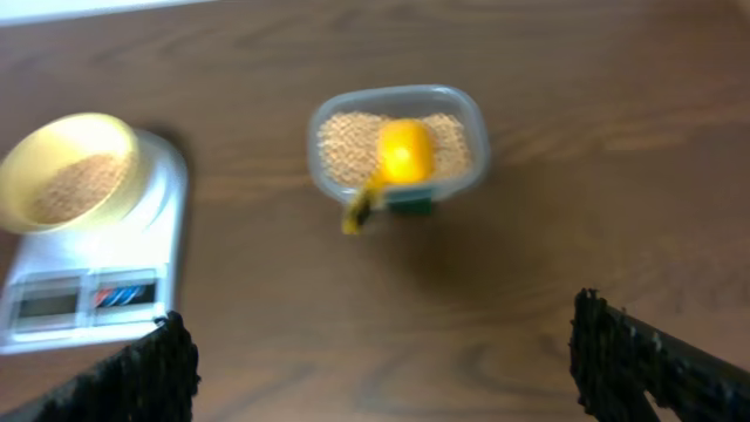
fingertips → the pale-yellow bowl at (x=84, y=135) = 0.411m
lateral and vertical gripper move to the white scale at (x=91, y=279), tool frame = left by 0.267m, then down by 0.138m
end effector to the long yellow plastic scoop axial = 0.254m
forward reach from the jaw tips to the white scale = 0.224m
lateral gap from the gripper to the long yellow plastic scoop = right by 0.027m
